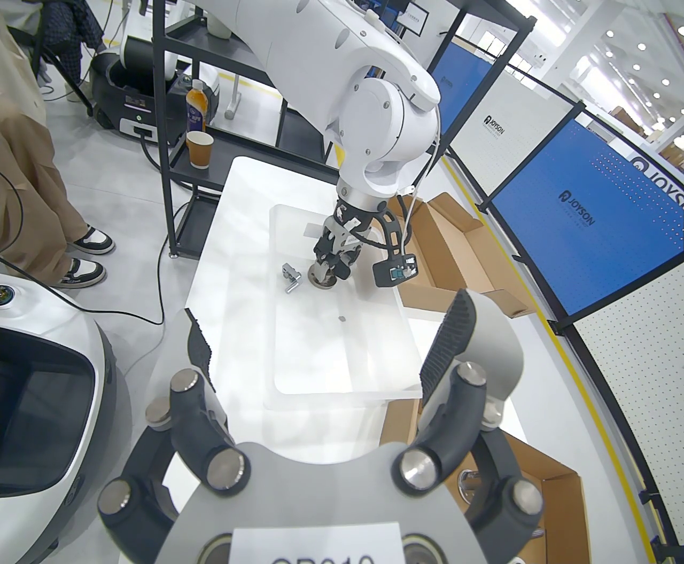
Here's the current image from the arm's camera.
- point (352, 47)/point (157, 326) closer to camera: point (352, 47)
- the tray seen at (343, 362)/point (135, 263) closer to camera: tray seen at (343, 362)
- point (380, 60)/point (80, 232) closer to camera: point (380, 60)
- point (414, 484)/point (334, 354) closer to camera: point (414, 484)
